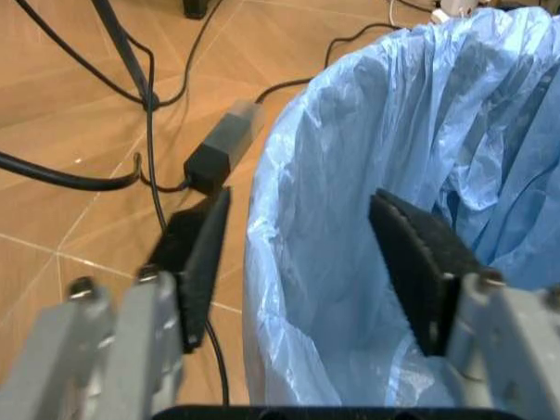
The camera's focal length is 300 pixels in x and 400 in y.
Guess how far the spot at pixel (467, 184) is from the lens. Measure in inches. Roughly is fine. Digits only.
7
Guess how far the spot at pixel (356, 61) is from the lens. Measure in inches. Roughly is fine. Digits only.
6
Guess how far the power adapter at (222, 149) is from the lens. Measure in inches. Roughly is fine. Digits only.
19
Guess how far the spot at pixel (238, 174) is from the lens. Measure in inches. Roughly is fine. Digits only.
19
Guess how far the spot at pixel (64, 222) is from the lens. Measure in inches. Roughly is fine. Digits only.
17
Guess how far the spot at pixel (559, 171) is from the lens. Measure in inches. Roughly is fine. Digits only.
7
